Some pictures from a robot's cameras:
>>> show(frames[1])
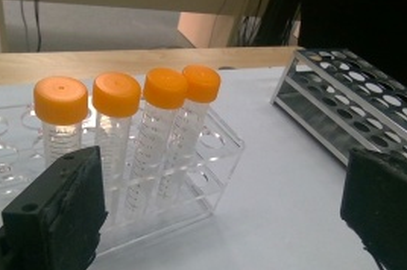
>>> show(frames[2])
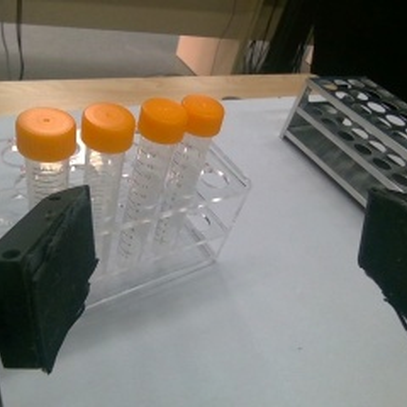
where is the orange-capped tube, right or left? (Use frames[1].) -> Left
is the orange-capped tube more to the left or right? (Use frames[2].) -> Left
